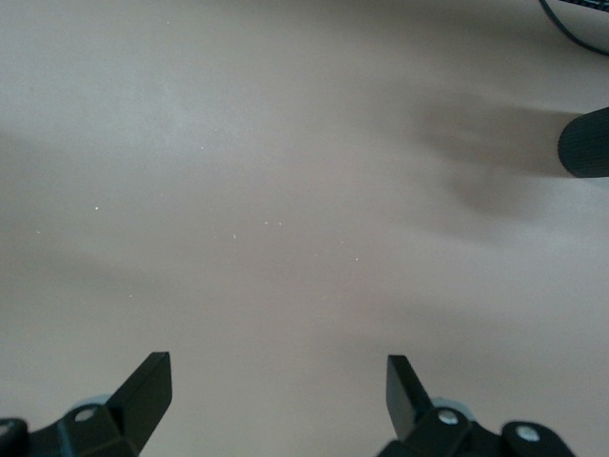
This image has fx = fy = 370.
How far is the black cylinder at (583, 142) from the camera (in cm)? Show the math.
Real size ≈ 8.6 cm
Opposite edges: (583, 115), (583, 177)
Size in the image = 177 − 115 = 62 px
Depth = focal length × real size / size in the image = 370 × 8.6 / 62 = 51.3 cm
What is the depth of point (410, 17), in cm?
53.5
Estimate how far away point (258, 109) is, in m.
0.552
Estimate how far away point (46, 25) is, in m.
0.545
